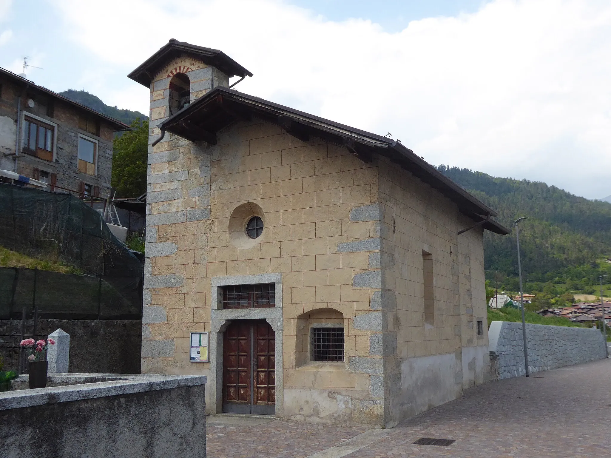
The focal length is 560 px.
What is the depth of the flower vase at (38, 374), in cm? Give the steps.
Edge pixels: (38, 360), (38, 388)
Actual span: about 30.0 cm
Span in the image = 388 - 360 = 28 px
Distance from the camera = focal length * actual span / span in the image = 560 * 30.0 / 28 = 600.0 cm
